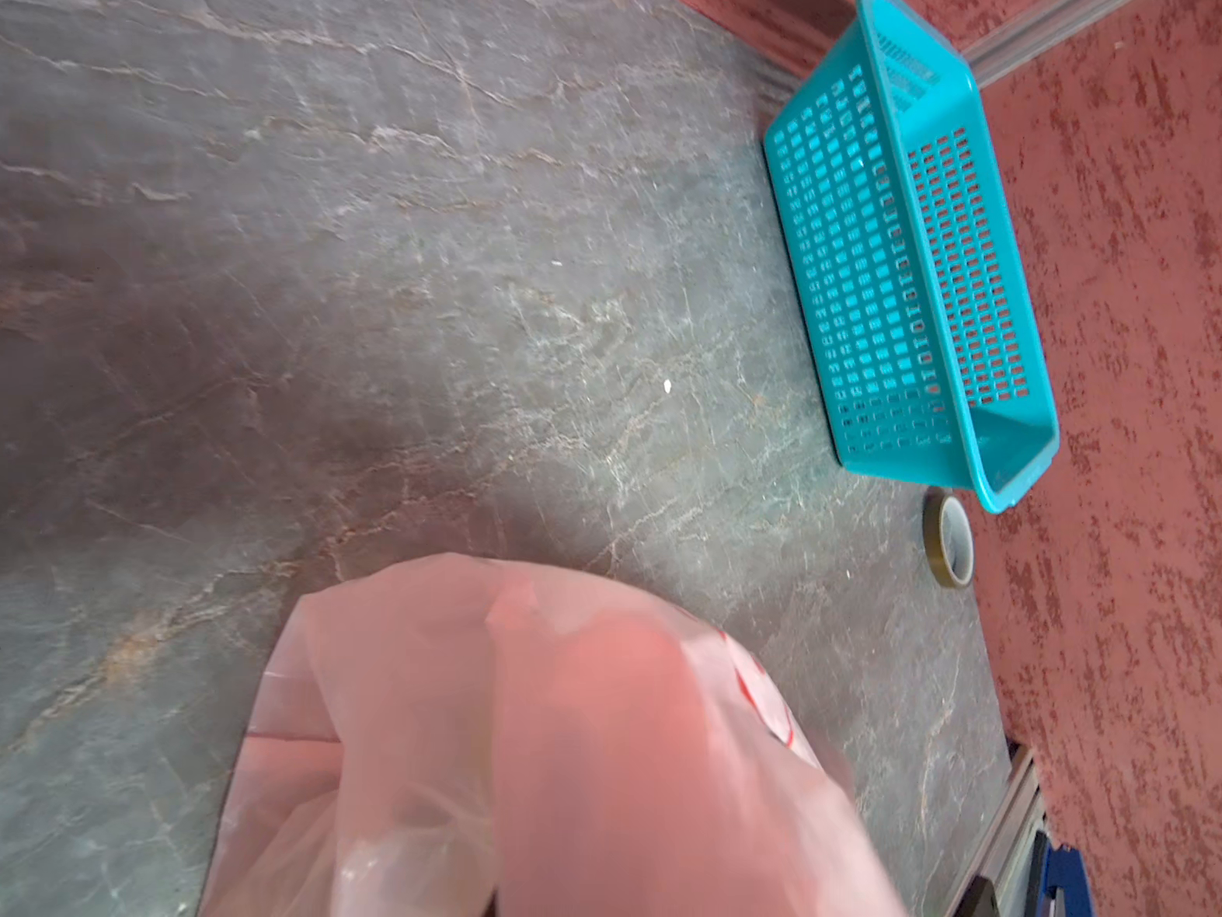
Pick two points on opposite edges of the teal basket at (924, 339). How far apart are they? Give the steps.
Real size ≈ 30.3 cm
Edge pixels: (848, 29), (960, 487)
Size in the image = sqrt((960 - 848)^2 + (487 - 29)^2) = 471 px
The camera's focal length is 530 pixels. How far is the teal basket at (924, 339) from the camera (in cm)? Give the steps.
Depth = focal length * real size / size in the image = 530 * 30.3 / 471 = 34.1 cm
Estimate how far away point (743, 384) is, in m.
0.378
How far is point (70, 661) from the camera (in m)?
0.151
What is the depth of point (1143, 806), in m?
0.548
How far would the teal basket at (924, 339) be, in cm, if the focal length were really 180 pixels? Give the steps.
Depth = focal length * real size / size in the image = 180 * 30.3 / 471 = 11.6 cm
